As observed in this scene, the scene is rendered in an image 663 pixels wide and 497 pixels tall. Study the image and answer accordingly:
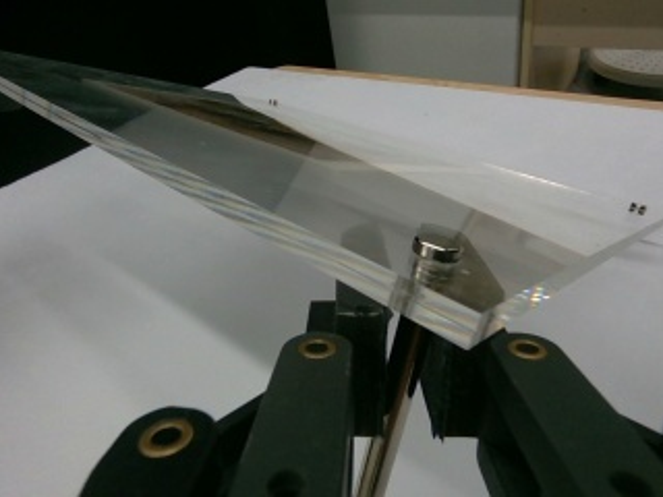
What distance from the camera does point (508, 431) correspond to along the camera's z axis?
0.209 feet

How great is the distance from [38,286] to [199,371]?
16.8cm

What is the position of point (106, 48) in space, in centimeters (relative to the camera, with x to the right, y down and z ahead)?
(-50.7, -45.3, 104.1)

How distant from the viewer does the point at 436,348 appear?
0.08 meters

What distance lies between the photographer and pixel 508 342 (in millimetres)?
71

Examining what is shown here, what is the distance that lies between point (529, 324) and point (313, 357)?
0.18m

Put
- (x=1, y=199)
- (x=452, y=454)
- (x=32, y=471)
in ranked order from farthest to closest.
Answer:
1. (x=1, y=199)
2. (x=32, y=471)
3. (x=452, y=454)

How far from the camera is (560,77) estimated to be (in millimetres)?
1609

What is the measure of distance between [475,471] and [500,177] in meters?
0.21

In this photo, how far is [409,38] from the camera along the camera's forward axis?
1.45 meters

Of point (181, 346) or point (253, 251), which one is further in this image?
point (253, 251)

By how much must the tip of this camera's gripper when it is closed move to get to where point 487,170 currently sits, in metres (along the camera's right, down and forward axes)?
(0.100, -0.064, 0.213)

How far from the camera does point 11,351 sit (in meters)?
0.28

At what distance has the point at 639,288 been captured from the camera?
21.9cm

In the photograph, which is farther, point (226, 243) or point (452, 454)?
point (226, 243)

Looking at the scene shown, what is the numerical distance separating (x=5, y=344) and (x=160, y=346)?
106mm

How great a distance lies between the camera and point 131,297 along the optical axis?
0.972 ft

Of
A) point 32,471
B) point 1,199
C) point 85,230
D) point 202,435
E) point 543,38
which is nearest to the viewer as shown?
point 202,435

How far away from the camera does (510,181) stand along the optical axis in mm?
311

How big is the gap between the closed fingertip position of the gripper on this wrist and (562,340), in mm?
138

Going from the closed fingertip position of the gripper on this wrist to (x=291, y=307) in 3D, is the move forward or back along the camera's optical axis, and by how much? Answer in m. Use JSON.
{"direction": "forward", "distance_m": 0.149}

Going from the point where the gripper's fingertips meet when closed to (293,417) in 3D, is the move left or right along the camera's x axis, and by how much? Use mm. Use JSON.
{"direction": "left", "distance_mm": 20}

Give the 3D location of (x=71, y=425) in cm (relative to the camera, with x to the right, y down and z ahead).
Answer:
(-12.7, 8.7, 22.7)

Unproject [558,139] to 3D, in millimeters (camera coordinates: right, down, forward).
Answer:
(176, -85, 340)

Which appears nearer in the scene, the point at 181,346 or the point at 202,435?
the point at 202,435

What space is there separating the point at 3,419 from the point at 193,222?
0.17 metres

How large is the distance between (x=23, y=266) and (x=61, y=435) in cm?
18.1
